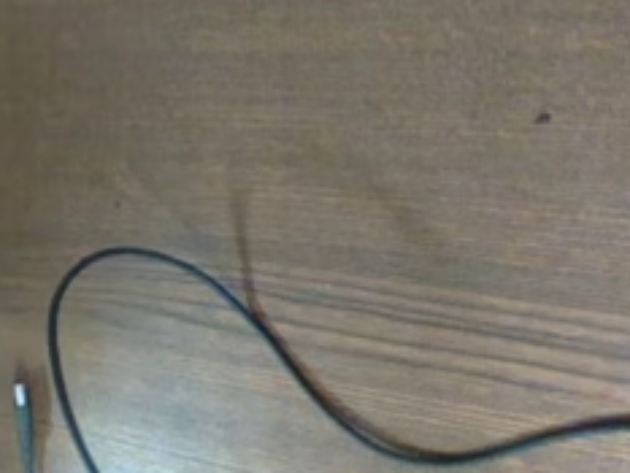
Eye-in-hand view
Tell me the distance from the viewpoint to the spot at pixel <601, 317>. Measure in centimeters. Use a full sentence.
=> The spot at pixel <601, 317> appears at a camera distance of 37.9 centimeters.
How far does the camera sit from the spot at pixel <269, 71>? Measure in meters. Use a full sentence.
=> Relative to the camera, the spot at pixel <269, 71> sits at a depth of 0.411 meters.
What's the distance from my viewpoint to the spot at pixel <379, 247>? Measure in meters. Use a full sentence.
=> Seen from the camera, the spot at pixel <379, 247> lies at a depth of 0.404 meters.
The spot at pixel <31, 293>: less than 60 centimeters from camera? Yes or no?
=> Yes.
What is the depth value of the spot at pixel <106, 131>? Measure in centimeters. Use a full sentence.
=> The camera is separated from the spot at pixel <106, 131> by 44.3 centimeters.
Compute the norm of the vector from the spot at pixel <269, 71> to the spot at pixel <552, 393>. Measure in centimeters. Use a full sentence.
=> The distance of the spot at pixel <269, 71> from the spot at pixel <552, 393> is about 18.6 centimeters.
